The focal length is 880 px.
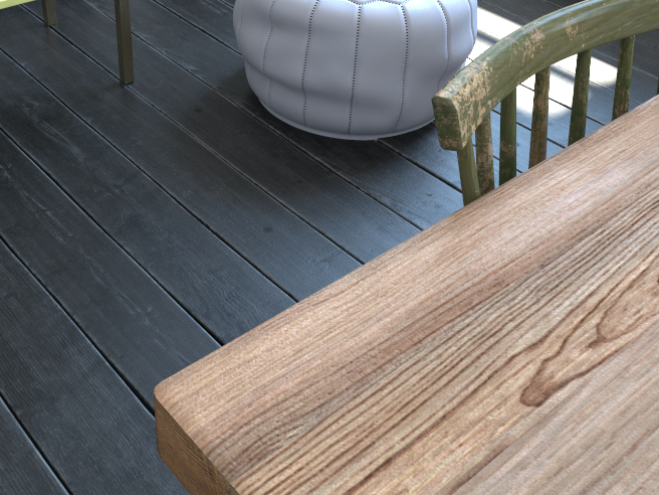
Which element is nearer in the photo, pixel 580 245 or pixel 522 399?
pixel 522 399

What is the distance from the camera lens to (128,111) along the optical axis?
2187 mm

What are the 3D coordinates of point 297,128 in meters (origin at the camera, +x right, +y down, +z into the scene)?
(-0.08, -0.29, 2.18)

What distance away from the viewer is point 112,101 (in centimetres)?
222

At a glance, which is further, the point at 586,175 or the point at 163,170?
the point at 163,170

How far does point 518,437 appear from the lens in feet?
1.95

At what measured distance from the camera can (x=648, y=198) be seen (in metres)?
0.80

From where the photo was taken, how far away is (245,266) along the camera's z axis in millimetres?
1775

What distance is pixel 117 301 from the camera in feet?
5.51

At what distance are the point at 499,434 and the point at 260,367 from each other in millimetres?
162

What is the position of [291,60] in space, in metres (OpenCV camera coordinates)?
(-0.09, -0.43, 2.01)

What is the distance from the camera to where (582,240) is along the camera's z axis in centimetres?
75

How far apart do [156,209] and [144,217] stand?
0.04 meters

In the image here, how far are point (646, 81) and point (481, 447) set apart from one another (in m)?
2.13

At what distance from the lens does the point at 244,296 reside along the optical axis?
1.71 m

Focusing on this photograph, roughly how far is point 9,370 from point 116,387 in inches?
7.4

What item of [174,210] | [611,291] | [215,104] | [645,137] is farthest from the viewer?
[215,104]

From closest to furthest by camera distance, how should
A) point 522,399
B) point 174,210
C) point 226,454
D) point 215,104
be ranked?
point 226,454, point 522,399, point 174,210, point 215,104

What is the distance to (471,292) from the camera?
69 cm

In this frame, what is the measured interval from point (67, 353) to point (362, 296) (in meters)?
1.02

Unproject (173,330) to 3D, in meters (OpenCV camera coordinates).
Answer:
(-0.28, 0.15, 1.63)

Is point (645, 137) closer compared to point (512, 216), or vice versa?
point (512, 216)

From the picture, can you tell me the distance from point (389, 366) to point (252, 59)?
1.58 m
